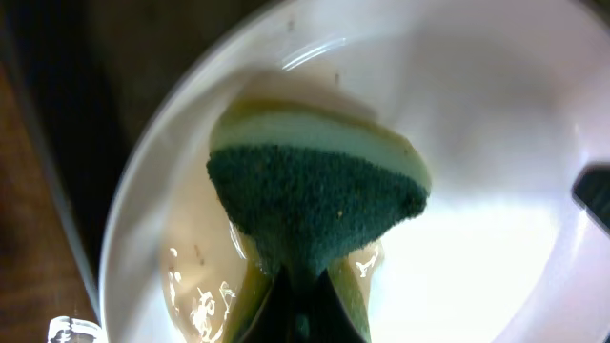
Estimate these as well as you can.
(1) What margin of depth does the spot at (x=509, y=118) have over the spot at (x=130, y=149)?
A: 40 millimeters
B: 21 millimeters
Solution: B: 21 millimeters
(2) Which is nearer to us in this shot, the spot at (x=336, y=316) or the spot at (x=568, y=138)?
A: the spot at (x=336, y=316)
B: the spot at (x=568, y=138)
Solution: A: the spot at (x=336, y=316)
(3) Could you estimate how far the sponge located at (x=315, y=191) is from the camera?
A: 127 millimeters
B: 46 millimeters
C: 77 millimeters
Solution: C: 77 millimeters
(4) Give me the range from the camera to the spot at (x=131, y=155).
A: 275 millimeters
B: 128 millimeters
C: 188 millimeters
D: 87 millimeters
Solution: D: 87 millimeters
